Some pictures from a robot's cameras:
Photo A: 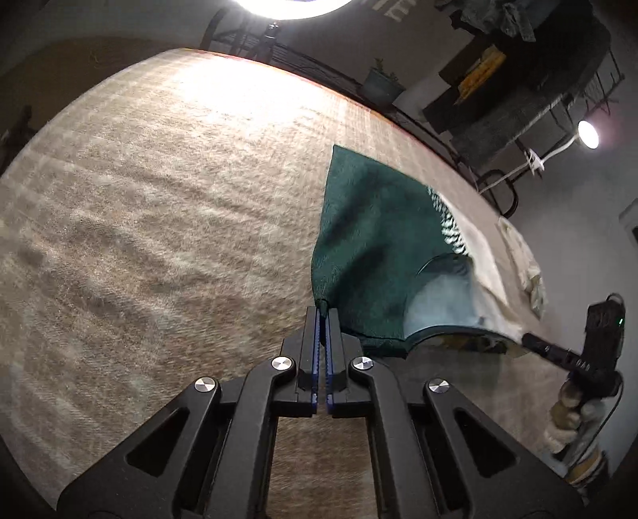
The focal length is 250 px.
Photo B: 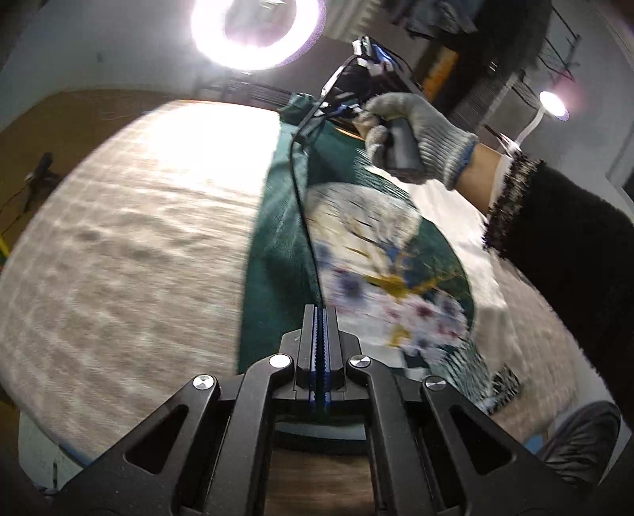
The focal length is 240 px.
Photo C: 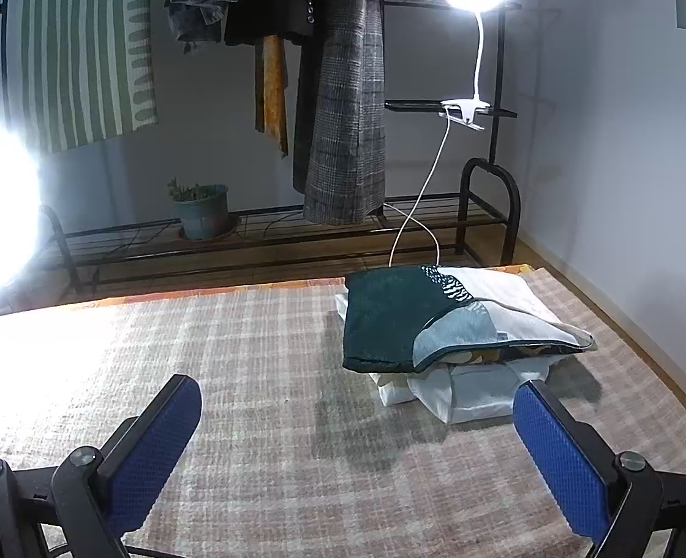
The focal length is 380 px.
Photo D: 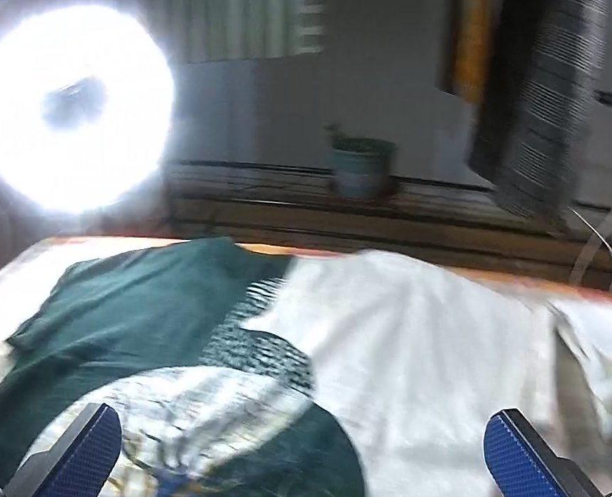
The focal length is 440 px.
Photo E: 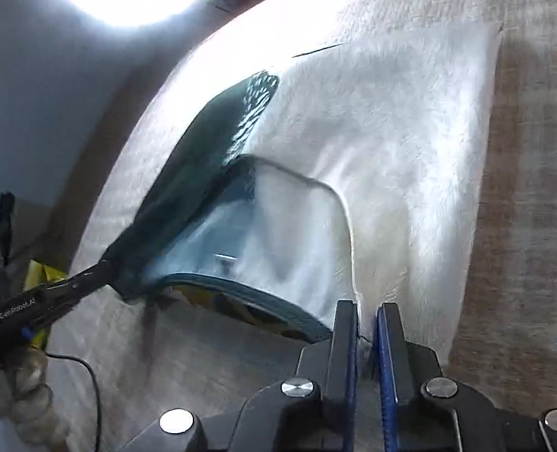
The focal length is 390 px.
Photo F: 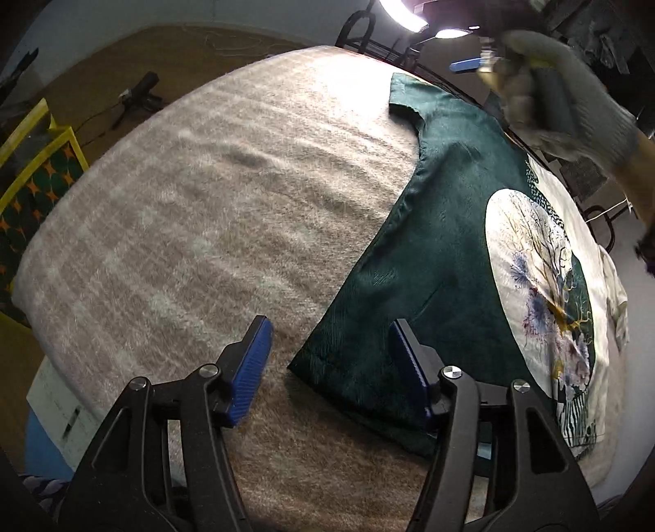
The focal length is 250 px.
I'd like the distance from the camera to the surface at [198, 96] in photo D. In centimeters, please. ~147.0 cm
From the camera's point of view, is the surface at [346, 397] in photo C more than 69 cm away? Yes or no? No
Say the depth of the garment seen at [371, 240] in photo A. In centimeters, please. ~17.5 cm
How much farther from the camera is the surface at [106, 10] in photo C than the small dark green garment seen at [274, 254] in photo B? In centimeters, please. 36.9 cm
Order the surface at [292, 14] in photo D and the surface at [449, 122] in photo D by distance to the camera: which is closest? The surface at [292, 14] in photo D
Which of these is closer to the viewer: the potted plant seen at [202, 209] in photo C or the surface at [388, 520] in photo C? The surface at [388, 520] in photo C
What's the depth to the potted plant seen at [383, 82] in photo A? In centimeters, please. ~64.9 cm
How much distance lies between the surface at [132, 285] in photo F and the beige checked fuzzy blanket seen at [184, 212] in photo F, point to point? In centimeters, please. ~5.6 cm
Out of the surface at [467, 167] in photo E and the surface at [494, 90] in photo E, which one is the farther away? The surface at [494, 90] in photo E
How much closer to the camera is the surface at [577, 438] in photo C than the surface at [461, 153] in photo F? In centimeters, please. 17.0 cm
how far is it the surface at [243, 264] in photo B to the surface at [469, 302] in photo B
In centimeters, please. ~28.7 cm
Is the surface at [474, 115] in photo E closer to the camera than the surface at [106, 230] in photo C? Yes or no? Yes
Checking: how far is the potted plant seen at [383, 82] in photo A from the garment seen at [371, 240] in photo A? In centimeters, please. ~75.1 cm
